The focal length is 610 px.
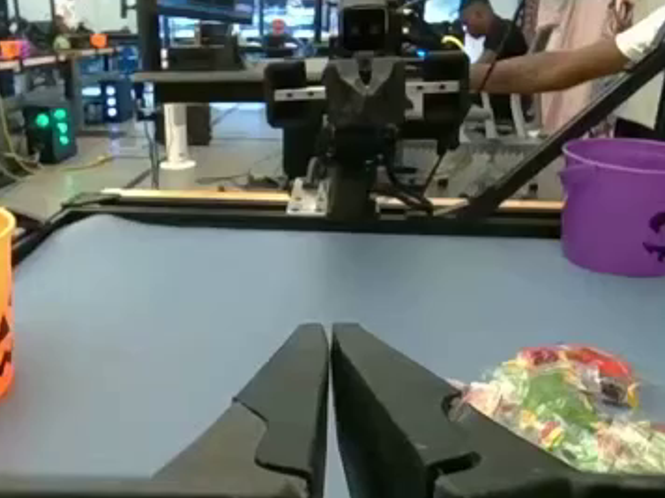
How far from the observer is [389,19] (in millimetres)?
573

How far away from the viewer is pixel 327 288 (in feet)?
1.95

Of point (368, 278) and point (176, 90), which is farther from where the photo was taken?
point (176, 90)

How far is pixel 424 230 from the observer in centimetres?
77.3

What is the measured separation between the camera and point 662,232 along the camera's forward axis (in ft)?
2.09

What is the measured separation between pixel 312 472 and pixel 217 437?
11 millimetres

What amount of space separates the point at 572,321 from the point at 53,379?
0.43m

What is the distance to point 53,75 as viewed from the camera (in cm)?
569.8

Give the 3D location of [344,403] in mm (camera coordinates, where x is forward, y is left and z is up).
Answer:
(99, -2, -25)

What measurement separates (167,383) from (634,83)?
610mm

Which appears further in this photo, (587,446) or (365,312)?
(365,312)

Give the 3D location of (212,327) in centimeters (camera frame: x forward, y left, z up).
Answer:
(50.7, 10.3, -6.7)

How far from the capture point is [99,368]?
0.44 metres

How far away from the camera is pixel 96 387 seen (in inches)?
16.32

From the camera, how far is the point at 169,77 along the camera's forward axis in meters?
1.35

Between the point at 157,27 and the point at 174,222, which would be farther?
the point at 157,27

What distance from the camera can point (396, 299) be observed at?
0.58 m

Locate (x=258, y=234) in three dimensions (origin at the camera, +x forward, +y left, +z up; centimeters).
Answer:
(74.6, 9.3, 1.8)

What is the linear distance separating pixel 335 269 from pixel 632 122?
41.5 cm

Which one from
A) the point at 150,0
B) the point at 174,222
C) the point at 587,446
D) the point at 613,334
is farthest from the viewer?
the point at 150,0

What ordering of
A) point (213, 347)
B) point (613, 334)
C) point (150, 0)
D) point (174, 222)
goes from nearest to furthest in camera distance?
point (213, 347) → point (613, 334) → point (174, 222) → point (150, 0)

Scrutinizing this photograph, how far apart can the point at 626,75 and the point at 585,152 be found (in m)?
0.10

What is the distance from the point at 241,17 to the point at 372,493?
1896 mm
